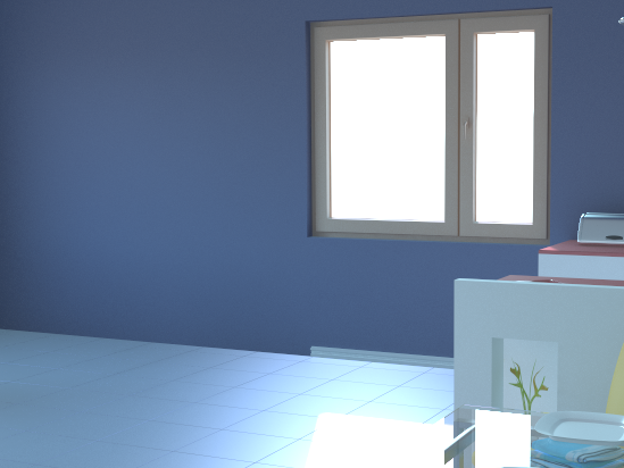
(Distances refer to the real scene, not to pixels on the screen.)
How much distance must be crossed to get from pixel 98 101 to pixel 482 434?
496cm

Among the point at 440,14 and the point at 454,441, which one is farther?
the point at 440,14

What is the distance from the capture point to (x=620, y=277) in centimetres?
454

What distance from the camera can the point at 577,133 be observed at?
17.0 feet

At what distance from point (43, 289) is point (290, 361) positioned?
2030 mm

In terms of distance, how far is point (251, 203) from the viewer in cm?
616

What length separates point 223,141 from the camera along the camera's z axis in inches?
245

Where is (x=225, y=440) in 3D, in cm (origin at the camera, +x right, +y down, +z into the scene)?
(-36, 87, 431)

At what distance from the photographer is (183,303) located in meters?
6.46

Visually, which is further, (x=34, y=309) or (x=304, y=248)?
(x=34, y=309)

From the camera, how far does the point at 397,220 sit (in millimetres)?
5756

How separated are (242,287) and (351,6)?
5.97ft

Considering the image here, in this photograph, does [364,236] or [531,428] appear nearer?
[531,428]

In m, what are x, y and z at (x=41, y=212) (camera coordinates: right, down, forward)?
(-1.80, -0.14, 6.95)

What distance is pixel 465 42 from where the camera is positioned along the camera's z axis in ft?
18.0

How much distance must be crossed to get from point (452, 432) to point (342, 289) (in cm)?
369

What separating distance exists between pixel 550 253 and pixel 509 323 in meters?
1.63

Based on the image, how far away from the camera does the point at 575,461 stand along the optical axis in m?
1.98

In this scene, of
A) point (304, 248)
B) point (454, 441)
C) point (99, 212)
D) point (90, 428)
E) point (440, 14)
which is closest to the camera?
point (454, 441)

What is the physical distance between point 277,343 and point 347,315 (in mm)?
512

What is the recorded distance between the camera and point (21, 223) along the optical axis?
704cm

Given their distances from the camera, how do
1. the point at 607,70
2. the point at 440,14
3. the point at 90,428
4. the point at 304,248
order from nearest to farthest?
1. the point at 90,428
2. the point at 607,70
3. the point at 440,14
4. the point at 304,248

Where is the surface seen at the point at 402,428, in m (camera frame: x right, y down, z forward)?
(0.40, 0.86, 4.42)
